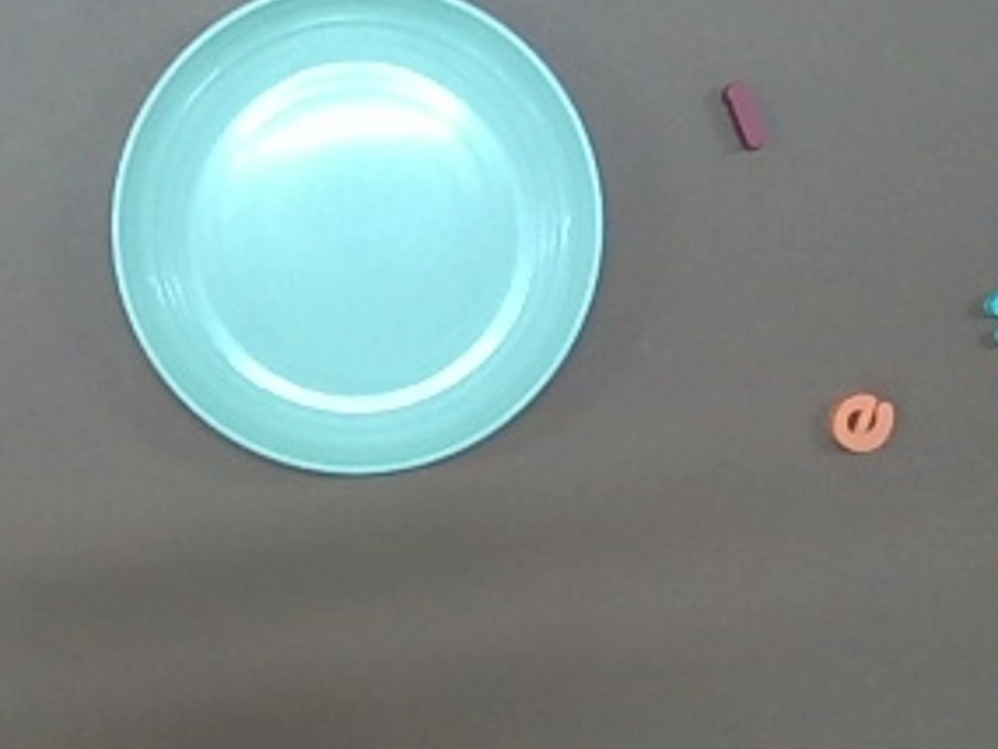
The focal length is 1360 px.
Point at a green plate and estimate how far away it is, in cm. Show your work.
Position in the image: (362, 222)
Endpoints: (110, 225), (604, 225)
Apparent size = 604 - 110 = 494 px
Actual size ≈ 19.8 cm
Depth = focal length * actual size / apparent size = 1360 * 19.8 / 494 = 54.5 cm
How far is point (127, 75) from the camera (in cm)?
55.8
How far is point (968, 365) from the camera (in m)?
0.582
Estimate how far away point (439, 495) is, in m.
0.587
